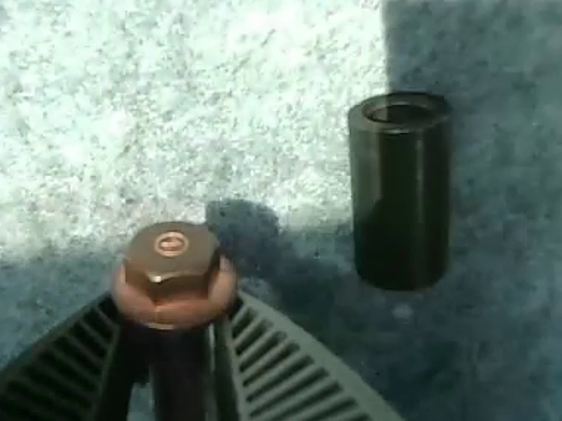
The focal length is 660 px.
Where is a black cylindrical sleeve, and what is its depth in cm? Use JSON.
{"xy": [399, 189], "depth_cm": 11.3}
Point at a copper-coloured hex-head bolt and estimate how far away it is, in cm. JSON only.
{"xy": [170, 268], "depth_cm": 11.2}
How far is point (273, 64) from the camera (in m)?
0.117
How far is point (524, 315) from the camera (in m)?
0.140
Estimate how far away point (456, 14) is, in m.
0.111
